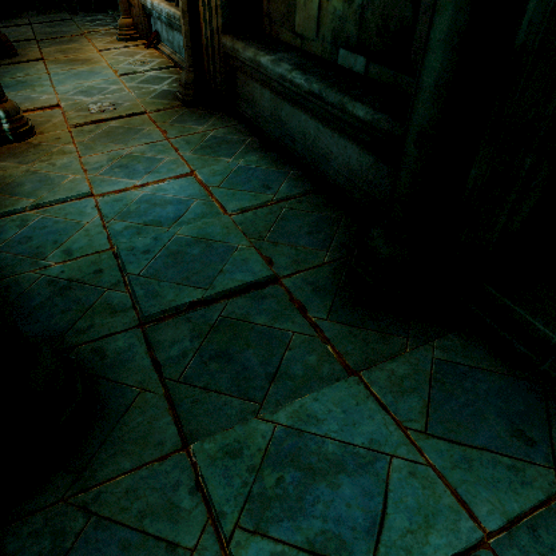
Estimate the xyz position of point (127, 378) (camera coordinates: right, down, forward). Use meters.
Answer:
(-0.87, 0.58, 2.38)

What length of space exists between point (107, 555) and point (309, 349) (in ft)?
4.77

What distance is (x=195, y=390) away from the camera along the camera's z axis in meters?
2.37

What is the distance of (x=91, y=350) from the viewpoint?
2.52 metres

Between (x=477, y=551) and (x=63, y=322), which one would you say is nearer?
(x=477, y=551)

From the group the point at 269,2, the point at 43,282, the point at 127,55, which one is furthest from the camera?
the point at 127,55

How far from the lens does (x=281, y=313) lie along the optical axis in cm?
284

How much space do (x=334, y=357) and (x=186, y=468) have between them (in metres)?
1.05

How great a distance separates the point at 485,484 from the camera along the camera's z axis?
2.00 metres

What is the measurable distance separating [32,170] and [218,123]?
2.20 metres

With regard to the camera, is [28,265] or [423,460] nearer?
[423,460]

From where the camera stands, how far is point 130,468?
1998mm

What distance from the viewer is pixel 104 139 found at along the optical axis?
15.8 ft

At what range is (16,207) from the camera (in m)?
3.62

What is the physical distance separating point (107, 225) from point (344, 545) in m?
2.94

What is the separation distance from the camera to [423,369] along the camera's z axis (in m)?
2.46

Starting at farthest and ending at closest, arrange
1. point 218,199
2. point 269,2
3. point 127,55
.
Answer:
point 127,55 → point 269,2 → point 218,199

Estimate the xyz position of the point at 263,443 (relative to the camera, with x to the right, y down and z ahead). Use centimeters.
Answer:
(-8, 80, 209)

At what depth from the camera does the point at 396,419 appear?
87.6 inches

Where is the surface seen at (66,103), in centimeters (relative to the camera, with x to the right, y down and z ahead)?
(-294, -241, 562)

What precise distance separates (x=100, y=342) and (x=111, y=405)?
1.56 ft

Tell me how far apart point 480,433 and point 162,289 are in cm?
202

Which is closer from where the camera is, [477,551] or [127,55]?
[477,551]
